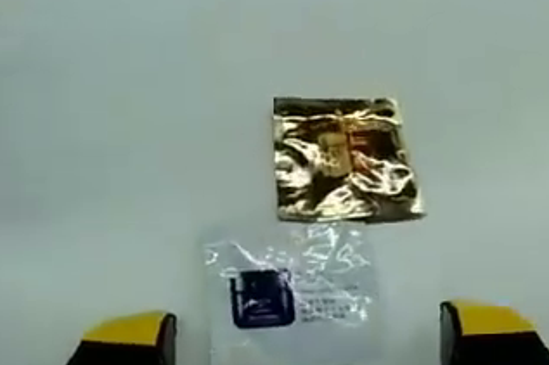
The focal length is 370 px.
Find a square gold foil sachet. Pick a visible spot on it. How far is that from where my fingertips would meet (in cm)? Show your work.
Where the fingertips would meet: pixel (301, 279), depth ≈ 12.4 cm
Square gold foil sachet: pixel (342, 161), depth ≈ 16.4 cm
Ahead = object depth − fingertip depth = 16.4 − 12.4 = 4.0 cm
Right of the fingertips ≈ 1.8 cm
Down from the fingertips ≈ -4.0 cm
Straight-line distance = √(ahead² + right² + down²) = √(4.0² + 1.8² + (-4.0)²) = 5.9 cm
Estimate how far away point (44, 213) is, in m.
0.137
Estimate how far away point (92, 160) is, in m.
0.156
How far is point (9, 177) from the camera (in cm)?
14.5
